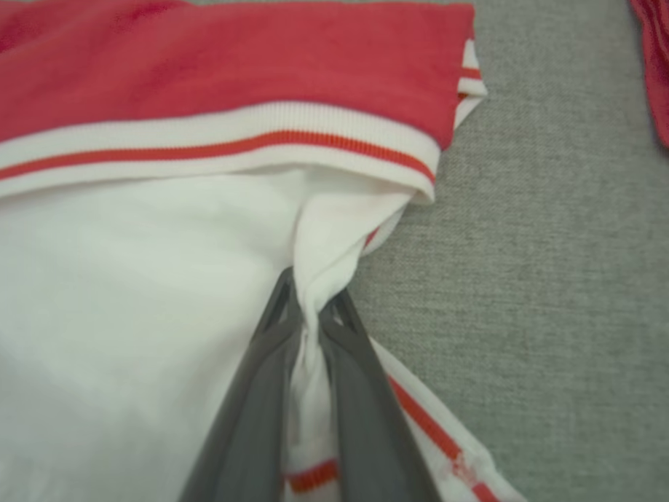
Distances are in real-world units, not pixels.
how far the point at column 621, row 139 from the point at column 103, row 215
155 mm
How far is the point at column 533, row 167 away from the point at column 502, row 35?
53 mm
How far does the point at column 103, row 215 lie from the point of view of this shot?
90 mm
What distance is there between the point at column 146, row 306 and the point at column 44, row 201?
41 mm
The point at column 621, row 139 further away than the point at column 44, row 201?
yes
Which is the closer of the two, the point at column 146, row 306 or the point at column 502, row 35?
the point at column 146, row 306
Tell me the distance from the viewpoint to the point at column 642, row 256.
106 mm
